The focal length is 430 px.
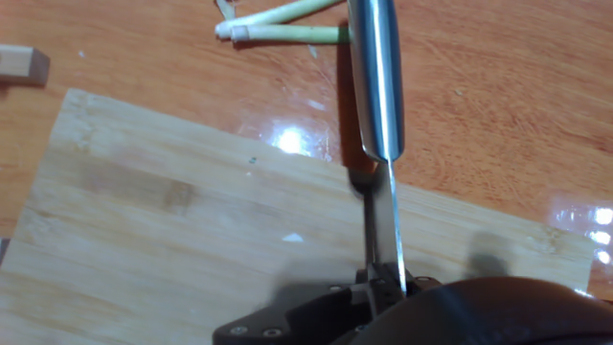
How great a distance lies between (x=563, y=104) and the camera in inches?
11.66

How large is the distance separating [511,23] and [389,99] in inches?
6.88

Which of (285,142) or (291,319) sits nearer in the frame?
(291,319)

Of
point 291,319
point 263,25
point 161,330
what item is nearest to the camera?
point 291,319

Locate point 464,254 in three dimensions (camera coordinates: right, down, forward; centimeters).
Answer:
(9.2, 4.9, 26.5)

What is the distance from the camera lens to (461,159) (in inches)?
11.29

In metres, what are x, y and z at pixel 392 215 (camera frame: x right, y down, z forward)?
(0.033, 0.017, 0.178)

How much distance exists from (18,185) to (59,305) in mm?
80

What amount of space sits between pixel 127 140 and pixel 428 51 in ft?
0.66

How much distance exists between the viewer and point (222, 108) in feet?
0.92

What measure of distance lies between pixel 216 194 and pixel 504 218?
176 mm

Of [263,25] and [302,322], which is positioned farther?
[263,25]

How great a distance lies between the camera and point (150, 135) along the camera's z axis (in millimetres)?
260

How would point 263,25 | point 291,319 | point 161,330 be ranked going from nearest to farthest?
point 291,319 < point 161,330 < point 263,25

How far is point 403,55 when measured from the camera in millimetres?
294

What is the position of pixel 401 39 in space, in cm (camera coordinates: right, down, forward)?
(6.1, -9.1, 29.5)

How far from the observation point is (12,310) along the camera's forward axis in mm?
243

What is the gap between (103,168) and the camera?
0.26 m

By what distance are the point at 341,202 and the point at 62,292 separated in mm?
167

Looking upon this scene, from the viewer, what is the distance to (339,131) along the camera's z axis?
0.929 feet

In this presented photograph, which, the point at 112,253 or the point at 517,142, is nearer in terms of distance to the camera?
the point at 112,253

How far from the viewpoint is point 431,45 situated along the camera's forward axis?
0.971ft

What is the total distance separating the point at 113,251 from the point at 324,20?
0.20 meters
